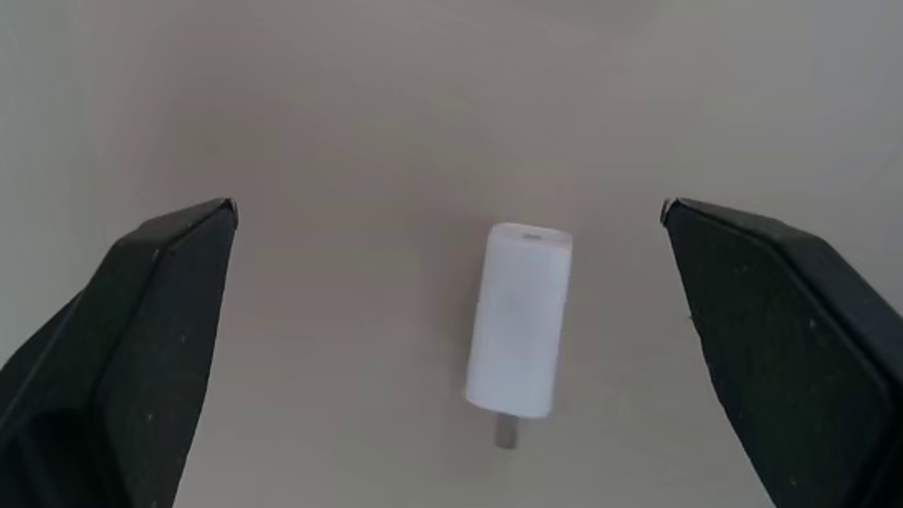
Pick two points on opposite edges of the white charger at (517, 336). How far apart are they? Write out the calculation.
Real size ≈ 2.3 cm
Edge pixels: (473, 330), (559, 342)
Size in the image = √((559 - 473)² + (342 - 330)²) = 87 px
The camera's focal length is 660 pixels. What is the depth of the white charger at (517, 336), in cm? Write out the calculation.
Distance from the camera = focal length × real size / size in the image = 660 × 2.3 / 87 = 17.4 cm
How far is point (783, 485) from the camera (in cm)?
7.3
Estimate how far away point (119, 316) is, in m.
0.065
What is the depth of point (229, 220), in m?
0.101
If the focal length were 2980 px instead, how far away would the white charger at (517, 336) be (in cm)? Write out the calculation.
Distance from the camera = focal length × real size / size in the image = 2980 × 2.3 / 87 = 78.8 cm
